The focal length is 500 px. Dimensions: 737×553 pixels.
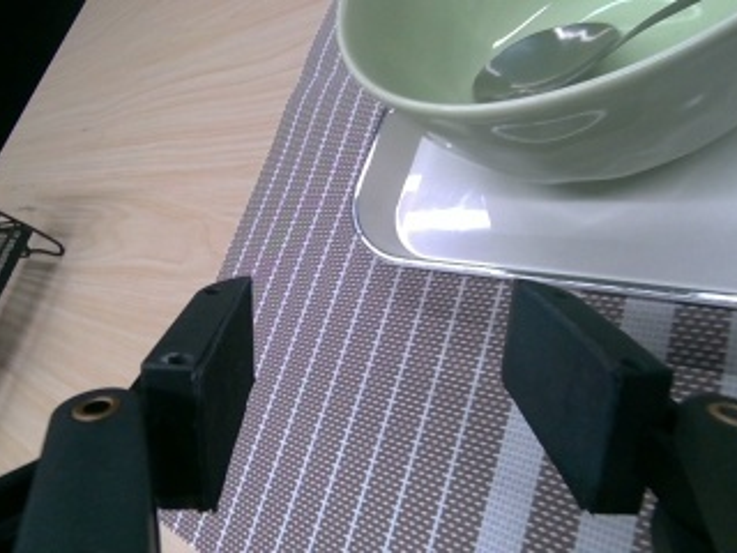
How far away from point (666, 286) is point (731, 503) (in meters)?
0.091

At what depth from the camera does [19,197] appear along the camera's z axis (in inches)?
18.13

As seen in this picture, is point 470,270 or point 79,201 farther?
point 79,201

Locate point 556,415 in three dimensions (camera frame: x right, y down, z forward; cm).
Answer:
(3.1, 2.3, 8.5)

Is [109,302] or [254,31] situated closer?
[109,302]

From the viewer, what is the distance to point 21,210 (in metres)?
0.442

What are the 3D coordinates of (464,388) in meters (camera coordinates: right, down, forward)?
(0.029, 0.034, 0.154)

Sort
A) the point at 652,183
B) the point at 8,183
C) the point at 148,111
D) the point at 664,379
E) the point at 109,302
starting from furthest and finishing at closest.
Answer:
1. the point at 8,183
2. the point at 148,111
3. the point at 109,302
4. the point at 652,183
5. the point at 664,379

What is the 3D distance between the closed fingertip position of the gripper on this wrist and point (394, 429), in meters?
0.064

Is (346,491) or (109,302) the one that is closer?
(346,491)

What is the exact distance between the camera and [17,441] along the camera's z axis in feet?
0.926

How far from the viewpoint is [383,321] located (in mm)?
180

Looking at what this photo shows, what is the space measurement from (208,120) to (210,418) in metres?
0.277

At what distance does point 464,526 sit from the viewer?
0.138 meters

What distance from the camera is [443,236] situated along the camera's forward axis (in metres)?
0.177

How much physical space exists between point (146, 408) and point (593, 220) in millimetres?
133

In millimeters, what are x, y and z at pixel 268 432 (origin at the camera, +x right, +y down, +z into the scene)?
(-38, 59, 187)

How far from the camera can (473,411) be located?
150 mm

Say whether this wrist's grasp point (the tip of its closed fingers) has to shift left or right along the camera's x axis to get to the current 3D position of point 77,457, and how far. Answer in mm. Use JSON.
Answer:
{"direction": "left", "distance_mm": 34}

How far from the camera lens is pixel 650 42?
0.160 metres

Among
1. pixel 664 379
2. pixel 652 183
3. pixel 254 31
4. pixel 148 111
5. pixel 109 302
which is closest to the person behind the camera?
pixel 664 379

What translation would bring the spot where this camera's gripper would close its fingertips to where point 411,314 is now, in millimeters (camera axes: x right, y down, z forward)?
(14, 7, 62)

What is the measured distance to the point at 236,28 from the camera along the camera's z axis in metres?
0.343

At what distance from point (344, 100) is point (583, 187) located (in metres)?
0.130

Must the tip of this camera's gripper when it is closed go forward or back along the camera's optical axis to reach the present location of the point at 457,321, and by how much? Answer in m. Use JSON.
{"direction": "forward", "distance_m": 0.052}

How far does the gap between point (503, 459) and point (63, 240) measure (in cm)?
35.6

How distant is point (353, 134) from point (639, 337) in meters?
0.146
